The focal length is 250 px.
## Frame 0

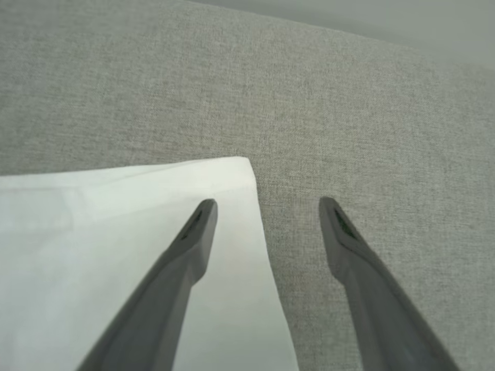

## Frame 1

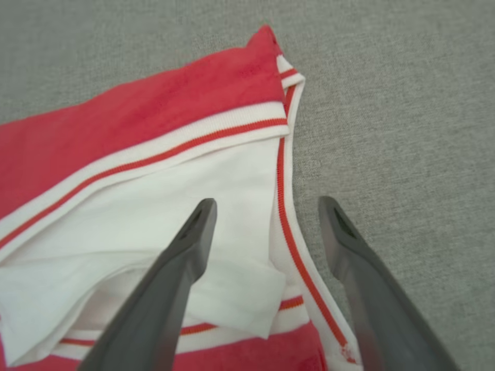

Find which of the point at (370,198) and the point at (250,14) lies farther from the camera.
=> The point at (250,14)
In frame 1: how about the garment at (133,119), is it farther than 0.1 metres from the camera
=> Yes
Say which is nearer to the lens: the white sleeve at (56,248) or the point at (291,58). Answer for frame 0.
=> The white sleeve at (56,248)
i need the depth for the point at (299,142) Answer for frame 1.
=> 0.128 metres
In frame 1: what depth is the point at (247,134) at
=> 0.120 metres
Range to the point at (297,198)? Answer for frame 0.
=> 0.130 metres
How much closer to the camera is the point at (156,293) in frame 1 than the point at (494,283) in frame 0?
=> 0.072 metres
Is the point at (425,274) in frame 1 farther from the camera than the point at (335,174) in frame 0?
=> No
